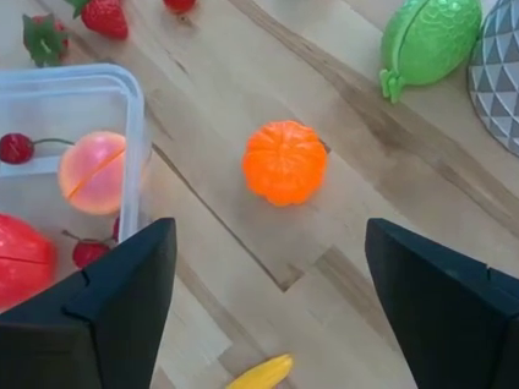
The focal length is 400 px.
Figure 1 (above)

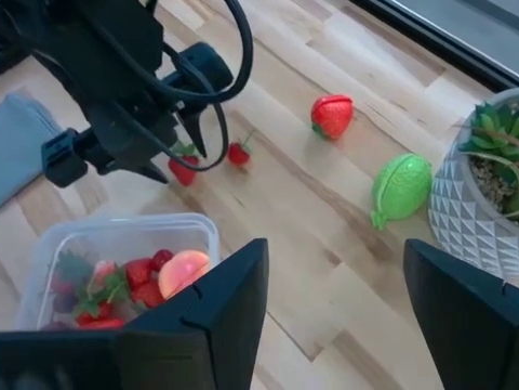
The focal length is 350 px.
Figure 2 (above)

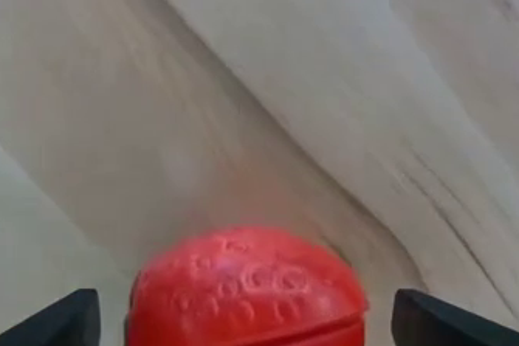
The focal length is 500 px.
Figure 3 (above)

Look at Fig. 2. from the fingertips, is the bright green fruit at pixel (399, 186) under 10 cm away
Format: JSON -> {"estimate": false}
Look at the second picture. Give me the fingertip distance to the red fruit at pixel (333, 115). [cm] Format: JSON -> {"estimate_cm": 29.4}
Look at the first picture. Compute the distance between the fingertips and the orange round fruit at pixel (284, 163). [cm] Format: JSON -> {"estimate_cm": 12.6}
